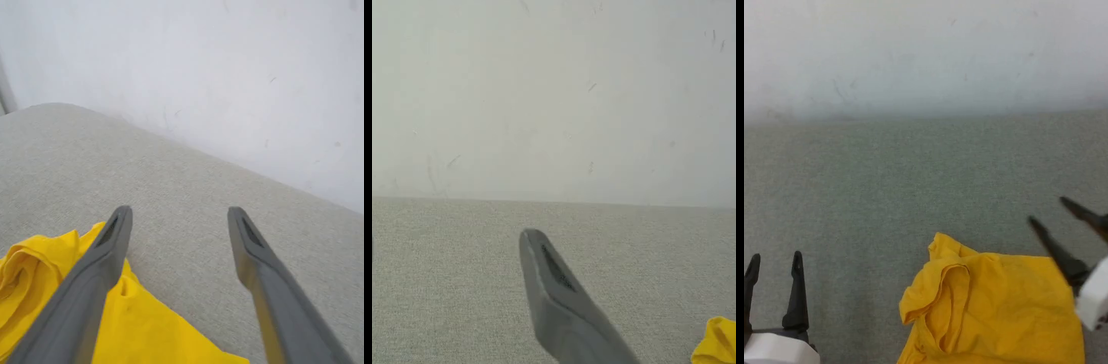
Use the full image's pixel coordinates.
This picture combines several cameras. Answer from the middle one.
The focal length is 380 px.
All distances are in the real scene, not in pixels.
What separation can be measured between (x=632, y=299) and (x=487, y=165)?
0.362 meters

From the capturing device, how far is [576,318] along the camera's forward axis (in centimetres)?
6.9

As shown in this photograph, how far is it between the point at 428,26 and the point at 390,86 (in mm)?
103

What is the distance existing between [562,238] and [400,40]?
0.351m

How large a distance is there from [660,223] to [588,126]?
0.226 m

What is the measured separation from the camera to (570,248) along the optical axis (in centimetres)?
38.2

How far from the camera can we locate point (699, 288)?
35.4cm

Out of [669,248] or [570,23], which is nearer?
[669,248]

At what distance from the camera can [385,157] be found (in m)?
0.568

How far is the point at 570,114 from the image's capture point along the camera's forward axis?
61.3 cm

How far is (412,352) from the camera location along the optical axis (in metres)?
0.236

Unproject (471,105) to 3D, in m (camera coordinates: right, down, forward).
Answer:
(-0.124, -0.117, 0.566)

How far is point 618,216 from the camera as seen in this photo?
464mm

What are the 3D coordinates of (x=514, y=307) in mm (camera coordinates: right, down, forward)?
(-30, 98, 293)

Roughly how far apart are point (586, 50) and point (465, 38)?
17.6 centimetres

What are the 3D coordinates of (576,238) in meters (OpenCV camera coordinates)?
(0.022, 0.058, 0.401)

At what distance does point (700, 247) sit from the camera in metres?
0.420

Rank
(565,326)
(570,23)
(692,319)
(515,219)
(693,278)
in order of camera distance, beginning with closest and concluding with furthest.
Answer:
1. (565,326)
2. (692,319)
3. (693,278)
4. (515,219)
5. (570,23)

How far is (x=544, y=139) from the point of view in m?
0.624

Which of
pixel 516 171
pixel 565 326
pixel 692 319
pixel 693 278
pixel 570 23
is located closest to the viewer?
pixel 565 326

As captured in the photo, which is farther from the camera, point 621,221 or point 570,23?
point 570,23

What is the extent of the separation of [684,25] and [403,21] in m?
0.396

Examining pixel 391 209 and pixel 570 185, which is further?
pixel 570 185
